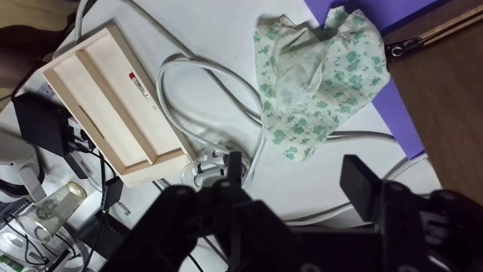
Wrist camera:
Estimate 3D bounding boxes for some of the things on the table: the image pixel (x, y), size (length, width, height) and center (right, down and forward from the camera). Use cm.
wooden tray: [100, 80]; [28.5, 20.0, 3.2]; [-23.0, -3.7, 54.0] cm

